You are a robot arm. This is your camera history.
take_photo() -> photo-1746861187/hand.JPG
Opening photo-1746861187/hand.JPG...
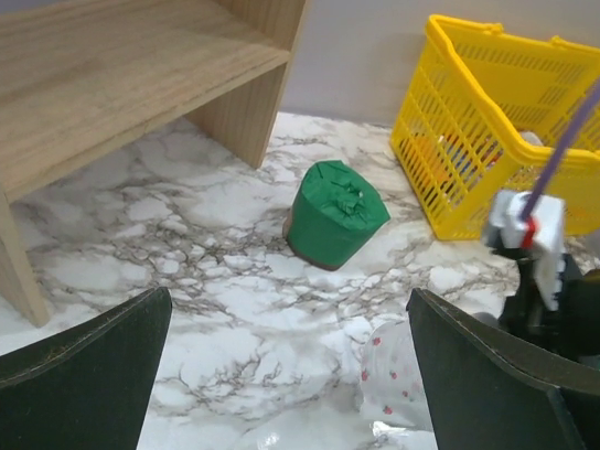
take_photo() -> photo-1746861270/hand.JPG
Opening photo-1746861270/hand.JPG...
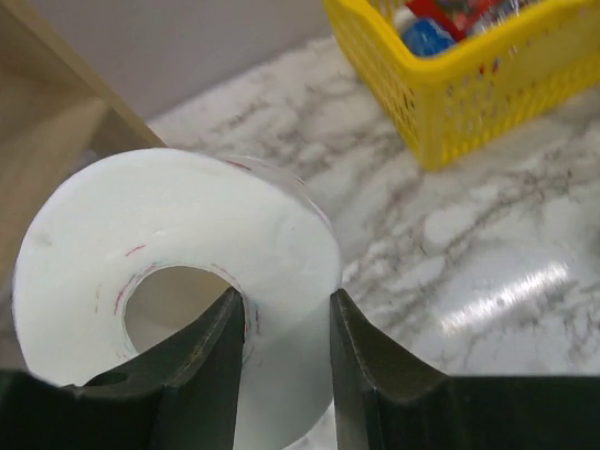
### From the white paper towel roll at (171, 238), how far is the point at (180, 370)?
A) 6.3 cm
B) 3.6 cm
A

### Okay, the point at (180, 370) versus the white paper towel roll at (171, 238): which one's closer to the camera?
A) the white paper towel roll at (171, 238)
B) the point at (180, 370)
B

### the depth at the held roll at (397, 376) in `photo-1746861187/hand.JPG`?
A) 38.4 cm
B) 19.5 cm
A

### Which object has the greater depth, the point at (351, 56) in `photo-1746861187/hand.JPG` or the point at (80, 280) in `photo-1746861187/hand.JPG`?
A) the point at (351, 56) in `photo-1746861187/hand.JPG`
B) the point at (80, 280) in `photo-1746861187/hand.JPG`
A

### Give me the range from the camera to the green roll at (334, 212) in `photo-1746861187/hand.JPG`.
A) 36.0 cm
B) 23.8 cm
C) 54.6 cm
C

